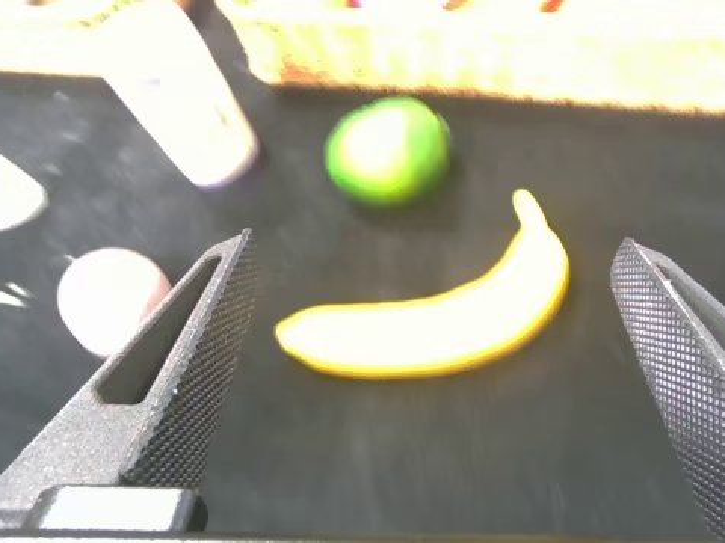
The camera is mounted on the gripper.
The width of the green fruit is 8.2 cm.
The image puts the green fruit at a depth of 30.5 cm.
